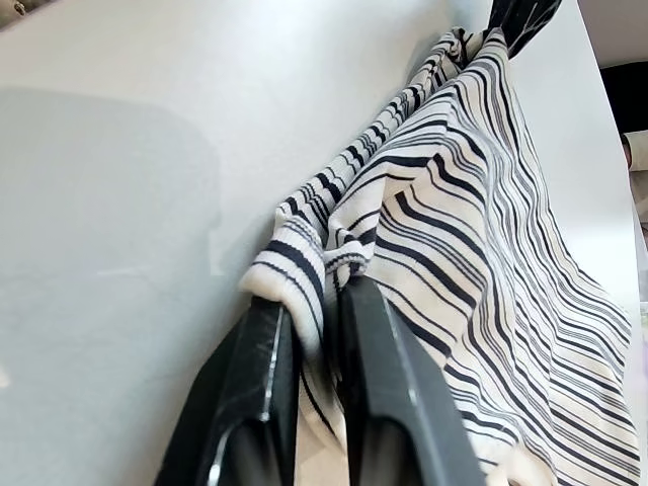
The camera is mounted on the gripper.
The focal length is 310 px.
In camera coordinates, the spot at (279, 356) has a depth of 6.1 centimetres.
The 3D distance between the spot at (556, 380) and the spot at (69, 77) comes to 30.3 centimetres.
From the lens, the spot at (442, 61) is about 16.4 centimetres away.
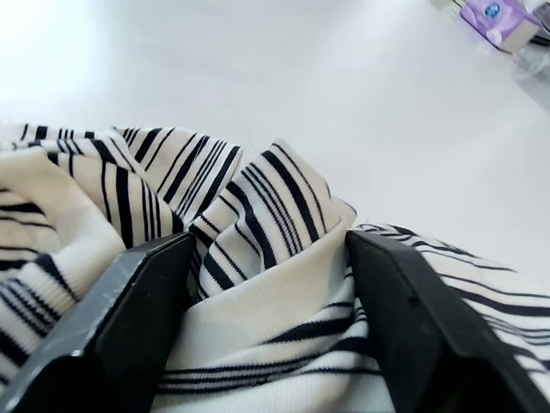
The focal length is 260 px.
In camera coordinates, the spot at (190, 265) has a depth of 8.9 centimetres.
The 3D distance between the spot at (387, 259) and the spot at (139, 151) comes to 10.4 centimetres.
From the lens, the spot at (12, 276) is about 6.7 centimetres away.
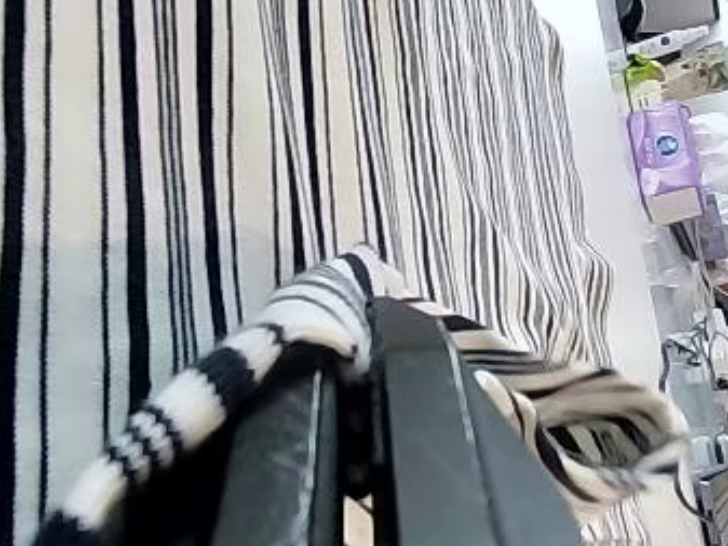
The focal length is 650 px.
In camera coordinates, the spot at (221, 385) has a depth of 7.2 centimetres.
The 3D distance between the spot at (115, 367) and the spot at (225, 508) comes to 4.9 centimetres.
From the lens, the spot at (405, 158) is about 20.5 centimetres away.
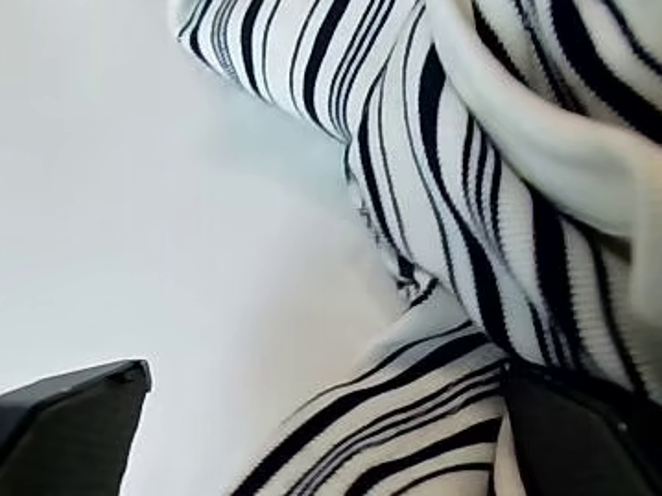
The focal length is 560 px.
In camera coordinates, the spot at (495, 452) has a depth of 8.5 centimetres.
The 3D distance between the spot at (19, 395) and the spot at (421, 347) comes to 7.2 centimetres.
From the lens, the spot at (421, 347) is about 11.2 centimetres away.
